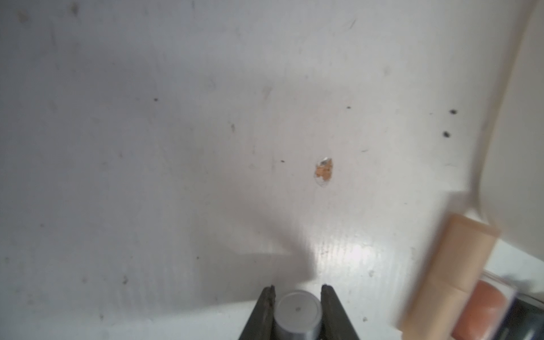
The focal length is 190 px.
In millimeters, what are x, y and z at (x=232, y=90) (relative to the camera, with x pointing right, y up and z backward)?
(-16, 32, -87)

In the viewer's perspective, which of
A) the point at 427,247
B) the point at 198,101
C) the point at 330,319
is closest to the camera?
the point at 330,319

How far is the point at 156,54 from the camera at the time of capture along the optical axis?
0.083 meters

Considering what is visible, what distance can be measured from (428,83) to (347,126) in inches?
1.76

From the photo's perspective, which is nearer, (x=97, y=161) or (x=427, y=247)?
(x=97, y=161)

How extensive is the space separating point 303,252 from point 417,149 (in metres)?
0.079

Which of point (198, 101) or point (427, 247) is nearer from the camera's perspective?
point (198, 101)

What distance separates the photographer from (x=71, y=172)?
86 millimetres

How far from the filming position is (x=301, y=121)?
0.296 feet

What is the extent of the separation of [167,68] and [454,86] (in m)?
0.134

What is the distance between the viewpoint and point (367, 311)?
110 millimetres

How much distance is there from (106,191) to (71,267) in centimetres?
3.7

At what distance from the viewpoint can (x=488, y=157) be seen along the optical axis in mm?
96

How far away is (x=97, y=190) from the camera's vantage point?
0.088 m

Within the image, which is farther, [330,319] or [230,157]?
[230,157]

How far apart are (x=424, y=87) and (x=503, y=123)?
0.049 metres

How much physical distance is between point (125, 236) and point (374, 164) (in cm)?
12.4

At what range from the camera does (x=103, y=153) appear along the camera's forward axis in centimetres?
8.6

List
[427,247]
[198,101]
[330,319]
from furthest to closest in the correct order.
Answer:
[427,247]
[198,101]
[330,319]

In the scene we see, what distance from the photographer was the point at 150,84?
3.32 inches

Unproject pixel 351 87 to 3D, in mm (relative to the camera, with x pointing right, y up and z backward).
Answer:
(38, 36, -89)

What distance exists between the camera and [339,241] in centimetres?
10.1

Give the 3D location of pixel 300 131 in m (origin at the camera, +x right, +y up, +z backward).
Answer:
(0.014, 0.017, -0.091)
